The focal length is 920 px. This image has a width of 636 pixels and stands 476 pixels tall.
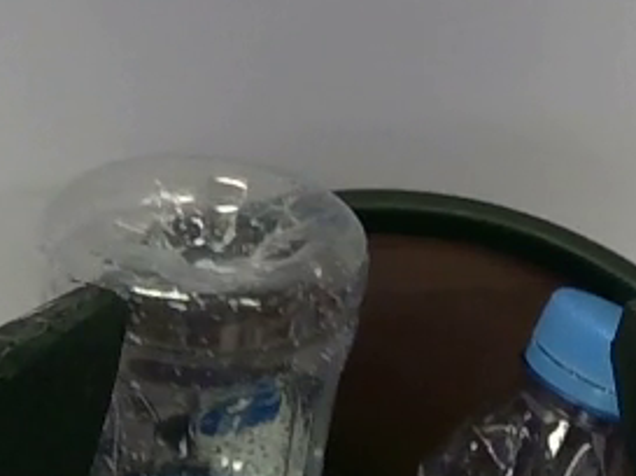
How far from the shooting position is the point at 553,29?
25.7 cm

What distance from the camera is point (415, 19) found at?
0.818 ft

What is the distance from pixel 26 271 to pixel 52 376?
0.582ft

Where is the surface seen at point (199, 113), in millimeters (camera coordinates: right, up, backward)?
(-33, 35, -262)

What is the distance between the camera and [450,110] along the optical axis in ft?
0.894

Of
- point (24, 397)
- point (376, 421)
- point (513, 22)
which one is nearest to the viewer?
point (24, 397)

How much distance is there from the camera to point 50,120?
0.846ft

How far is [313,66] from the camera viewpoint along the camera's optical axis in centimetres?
25.6

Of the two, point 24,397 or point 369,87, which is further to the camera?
point 369,87

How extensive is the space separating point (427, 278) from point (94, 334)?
0.380ft

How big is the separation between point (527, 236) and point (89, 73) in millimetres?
123

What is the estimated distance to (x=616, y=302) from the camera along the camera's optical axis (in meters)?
0.225

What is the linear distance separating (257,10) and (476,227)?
0.264 feet

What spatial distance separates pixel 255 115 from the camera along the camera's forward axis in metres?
0.265

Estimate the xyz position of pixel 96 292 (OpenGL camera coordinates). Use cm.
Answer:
(-3.4, -0.9, -14.8)

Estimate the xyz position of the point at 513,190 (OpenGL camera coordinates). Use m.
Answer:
(0.065, 0.016, -0.300)

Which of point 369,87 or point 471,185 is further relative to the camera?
point 471,185

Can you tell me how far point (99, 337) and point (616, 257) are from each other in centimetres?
13.8

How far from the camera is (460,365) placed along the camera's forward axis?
259 mm

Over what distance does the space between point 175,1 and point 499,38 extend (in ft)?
0.297

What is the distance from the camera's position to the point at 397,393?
0.886 ft

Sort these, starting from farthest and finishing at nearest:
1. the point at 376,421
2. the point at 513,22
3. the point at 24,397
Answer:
the point at 376,421, the point at 513,22, the point at 24,397
